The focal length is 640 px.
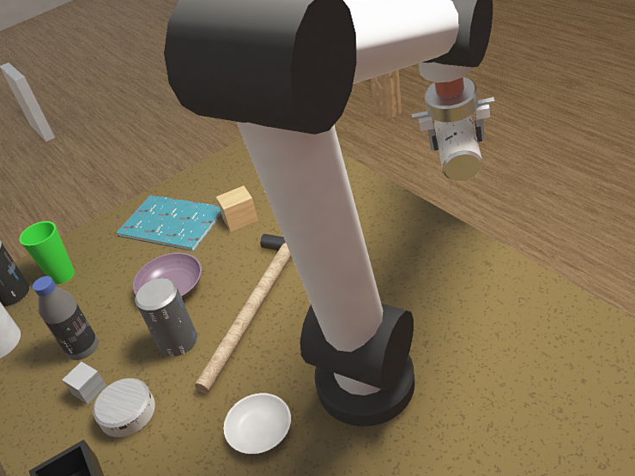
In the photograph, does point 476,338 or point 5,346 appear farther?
point 5,346

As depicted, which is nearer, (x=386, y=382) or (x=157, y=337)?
(x=386, y=382)

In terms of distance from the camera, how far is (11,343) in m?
1.097

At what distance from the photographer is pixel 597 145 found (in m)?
2.262

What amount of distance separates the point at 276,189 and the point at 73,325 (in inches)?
22.72

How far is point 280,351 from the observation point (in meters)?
1.009

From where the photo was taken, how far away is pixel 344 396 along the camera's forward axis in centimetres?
88.7

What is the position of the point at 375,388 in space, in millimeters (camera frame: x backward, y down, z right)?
(-879, 209, 80)

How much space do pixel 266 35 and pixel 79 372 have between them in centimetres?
71.4

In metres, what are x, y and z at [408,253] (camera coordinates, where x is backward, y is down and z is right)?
(-1.130, 0.027, 0.161)

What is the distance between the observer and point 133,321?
1.108m

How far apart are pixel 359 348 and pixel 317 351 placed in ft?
0.205

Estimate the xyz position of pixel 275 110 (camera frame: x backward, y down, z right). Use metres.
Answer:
(-0.489, -0.098, -0.033)

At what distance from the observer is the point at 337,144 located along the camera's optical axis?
601 millimetres

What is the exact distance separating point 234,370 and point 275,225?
341mm

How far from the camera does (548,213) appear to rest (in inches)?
80.20

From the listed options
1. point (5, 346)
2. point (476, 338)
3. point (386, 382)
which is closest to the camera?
point (386, 382)

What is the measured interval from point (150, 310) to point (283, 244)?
11.73 inches

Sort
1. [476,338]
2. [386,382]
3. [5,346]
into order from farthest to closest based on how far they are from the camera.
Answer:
1. [5,346]
2. [476,338]
3. [386,382]

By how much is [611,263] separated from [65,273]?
147.2cm

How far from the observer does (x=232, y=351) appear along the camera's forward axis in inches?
39.59

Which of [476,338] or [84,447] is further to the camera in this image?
[476,338]

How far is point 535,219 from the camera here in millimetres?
2025
